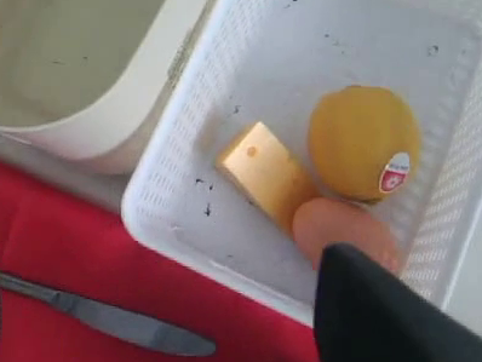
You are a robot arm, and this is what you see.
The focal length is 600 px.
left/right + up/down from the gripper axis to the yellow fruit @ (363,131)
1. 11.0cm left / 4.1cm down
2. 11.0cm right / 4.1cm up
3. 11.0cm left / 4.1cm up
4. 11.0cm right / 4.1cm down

4

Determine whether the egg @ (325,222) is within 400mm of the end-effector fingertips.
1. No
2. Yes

2

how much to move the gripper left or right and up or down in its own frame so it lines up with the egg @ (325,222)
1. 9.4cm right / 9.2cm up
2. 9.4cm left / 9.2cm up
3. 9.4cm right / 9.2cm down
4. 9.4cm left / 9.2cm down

3

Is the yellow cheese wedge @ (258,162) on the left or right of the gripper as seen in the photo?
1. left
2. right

2

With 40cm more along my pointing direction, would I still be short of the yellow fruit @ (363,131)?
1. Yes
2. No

2

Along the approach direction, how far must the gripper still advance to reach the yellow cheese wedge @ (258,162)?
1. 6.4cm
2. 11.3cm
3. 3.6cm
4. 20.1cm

4

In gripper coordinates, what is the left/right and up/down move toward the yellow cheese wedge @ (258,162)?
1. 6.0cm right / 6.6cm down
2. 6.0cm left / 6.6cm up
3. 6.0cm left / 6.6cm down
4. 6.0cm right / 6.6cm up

1

